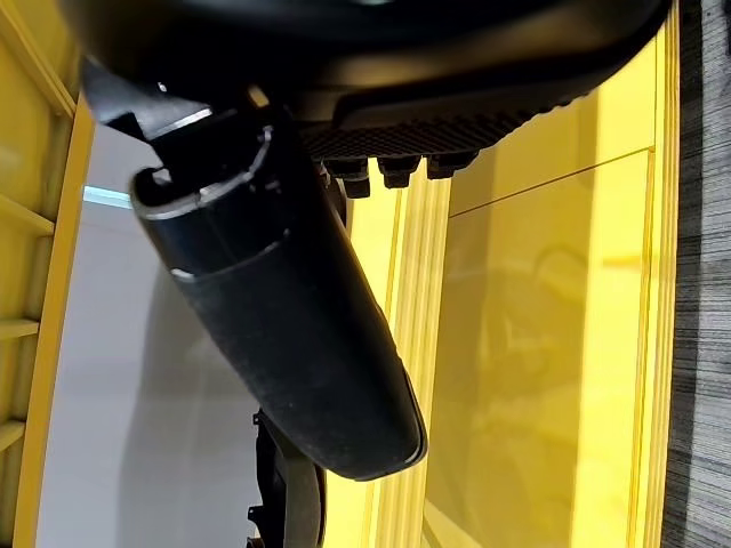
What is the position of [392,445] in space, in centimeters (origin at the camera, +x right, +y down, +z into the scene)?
(0.7, 3.9, 8.3)

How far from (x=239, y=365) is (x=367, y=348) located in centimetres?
2.4

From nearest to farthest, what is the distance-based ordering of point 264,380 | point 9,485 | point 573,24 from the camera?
point 573,24, point 264,380, point 9,485

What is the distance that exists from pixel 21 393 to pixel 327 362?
63.5cm

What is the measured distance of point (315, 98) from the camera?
0.163ft

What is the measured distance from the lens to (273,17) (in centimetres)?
4.2

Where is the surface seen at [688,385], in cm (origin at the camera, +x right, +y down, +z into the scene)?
(52.5, 16.4, 55.4)

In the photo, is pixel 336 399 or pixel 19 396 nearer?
pixel 336 399

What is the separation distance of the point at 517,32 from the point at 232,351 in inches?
2.45

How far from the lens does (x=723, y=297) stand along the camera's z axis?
532mm

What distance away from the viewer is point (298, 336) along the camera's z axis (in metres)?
0.061

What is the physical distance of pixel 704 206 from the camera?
0.564 meters

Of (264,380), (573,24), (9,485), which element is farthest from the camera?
(9,485)

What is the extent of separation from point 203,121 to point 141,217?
1.6cm

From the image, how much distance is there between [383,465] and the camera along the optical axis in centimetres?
8.6

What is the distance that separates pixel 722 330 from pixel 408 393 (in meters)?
0.703

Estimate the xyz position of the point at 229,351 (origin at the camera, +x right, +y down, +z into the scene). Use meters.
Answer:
(-0.024, 0.012, 0.062)

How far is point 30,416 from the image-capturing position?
47.0cm

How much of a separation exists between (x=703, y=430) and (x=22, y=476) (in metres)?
0.986

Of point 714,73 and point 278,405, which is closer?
point 278,405

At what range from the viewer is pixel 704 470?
20.40 inches

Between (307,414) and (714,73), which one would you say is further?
(714,73)

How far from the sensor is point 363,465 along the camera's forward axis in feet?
0.277
